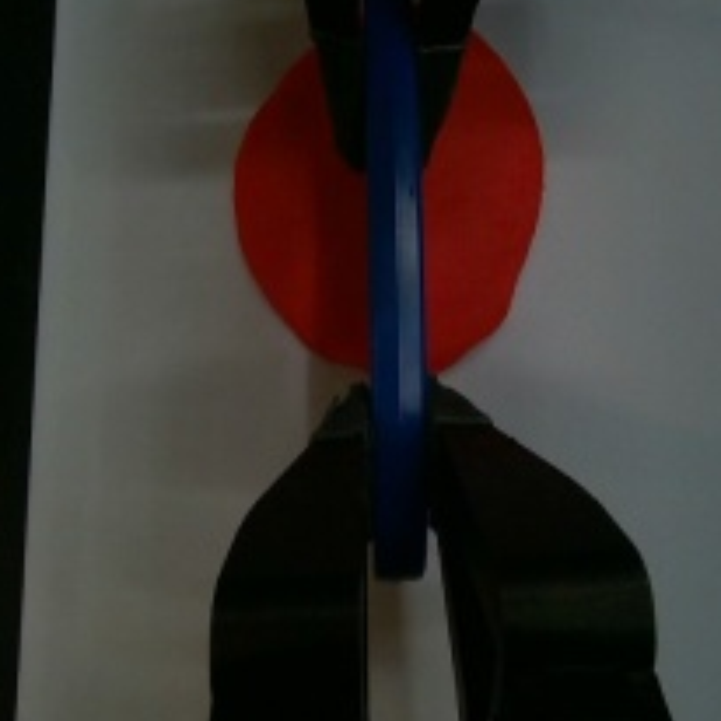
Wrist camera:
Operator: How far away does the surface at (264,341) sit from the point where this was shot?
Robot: 166 mm
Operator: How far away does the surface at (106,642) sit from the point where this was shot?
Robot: 160 mm
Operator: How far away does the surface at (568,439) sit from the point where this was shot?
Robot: 156 mm
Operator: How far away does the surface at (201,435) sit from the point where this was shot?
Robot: 165 mm
